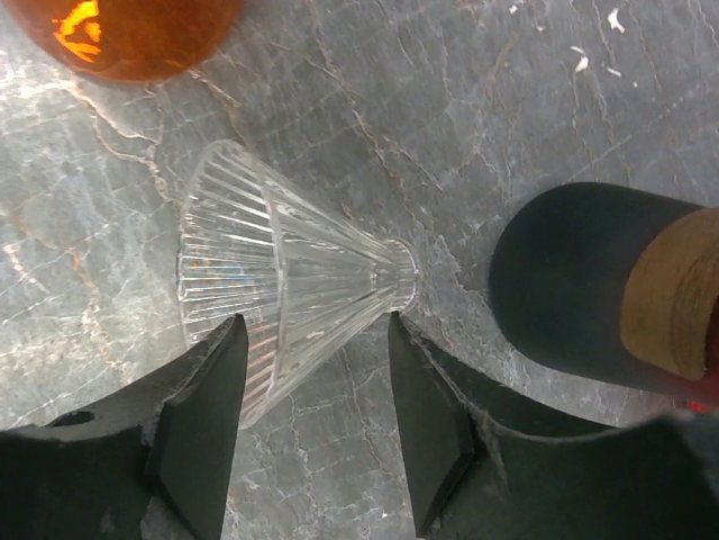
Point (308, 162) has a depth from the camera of 20.7 cm.
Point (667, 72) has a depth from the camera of 24.5 cm.
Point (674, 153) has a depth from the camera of 25.3 cm.
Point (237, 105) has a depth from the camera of 19.7 cm.
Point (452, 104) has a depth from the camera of 22.0 cm.
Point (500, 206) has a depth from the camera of 23.4 cm.
